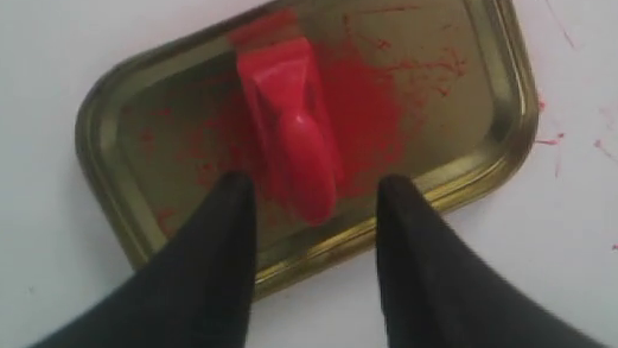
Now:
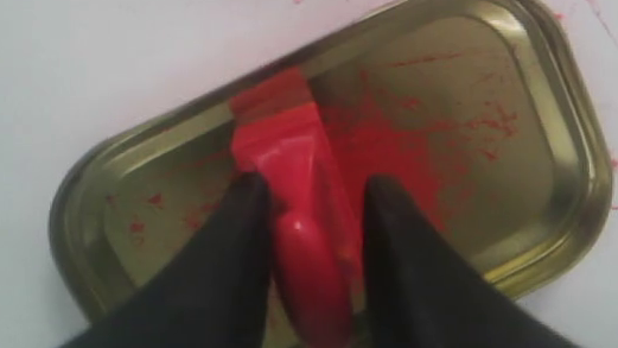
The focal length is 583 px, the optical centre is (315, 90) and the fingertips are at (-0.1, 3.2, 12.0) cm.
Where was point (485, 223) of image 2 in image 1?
[436, 149]
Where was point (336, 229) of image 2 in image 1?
[321, 135]
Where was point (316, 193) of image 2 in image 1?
[307, 105]
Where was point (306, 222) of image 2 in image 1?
[304, 116]
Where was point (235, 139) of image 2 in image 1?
[239, 62]
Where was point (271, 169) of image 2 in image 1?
[269, 85]
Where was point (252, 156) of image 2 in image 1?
[255, 73]
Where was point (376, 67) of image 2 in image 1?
[357, 12]
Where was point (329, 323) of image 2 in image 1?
[318, 193]
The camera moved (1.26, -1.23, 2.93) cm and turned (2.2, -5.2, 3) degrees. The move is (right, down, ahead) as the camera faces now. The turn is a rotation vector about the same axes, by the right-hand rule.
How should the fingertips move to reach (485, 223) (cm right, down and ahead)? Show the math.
Match in image 1: (436, 149)
Lens distortion: small
Without the rotation = (436, 149) rotated by (-2.2, 5.2, -3) degrees = (497, 165)
Parallax in y = 165 − 223 = -58 px
Pixels from centre = 165 − 90 = 75 px
Depth = (focal length × move down − pixels from centre × move ahead) ÷ parallax = (583 × (-1.23) − 75 × 2.93) ÷ (-58) = (-717.09 − 219.75) ÷ (-58) = -936.84 ÷ (-58) = 16.2 cm
Right of the camera = (x − centre x) × depth ÷ focal length = (485 − 315) × 16.2 ÷ 583 = 4.7 cm
Down from the camera = (y − centre y) × depth ÷ focal length = (223 − 90) × 16.2 ÷ 583 = 3.7 cm
From the fingertips = (right, down, depth) − fingertips = (4.7, 3.7, 16.2) − (-0.1, 3.2, 12.0) = (4.8, 0.5, 4.2) cm
Between the fingers? no
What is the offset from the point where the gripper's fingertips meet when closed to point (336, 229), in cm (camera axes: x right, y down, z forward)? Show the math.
Match in image 1: (321, 135)
Lens distortion: small
Without the rotation = (321, 135) rotated by (-2.2, 5.2, -3) degrees = (377, 156)
Parallax in y = 156 − 229 = -73 px
Pixels from centre = 156 − 90 = 66 px
Depth = (focal length × move down − pixels from centre × move ahead) ÷ parallax = (583 × (-1.23) − 66 × 2.93) ÷ (-73) = (-717.09 − 193.38) ÷ (-73) = -910.47 ÷ (-73) = 12.5 cm
Right of the camera = (x − centre x) × depth ÷ focal length = (336 − 315) × 12.5 ÷ 583 = 0.5 cm
Down from the camera = (y − centre y) × depth ÷ focal length = (229 − 90) × 12.5 ÷ 583 = 3.0 cm
From the fingertips = (right, down, depth) − fingertips = (0.5, 3.0, 12.5) − (-0.1, 3.2, 12.0) = (0.6, -0.2, 0.5) cm
Between the fingers? maybe
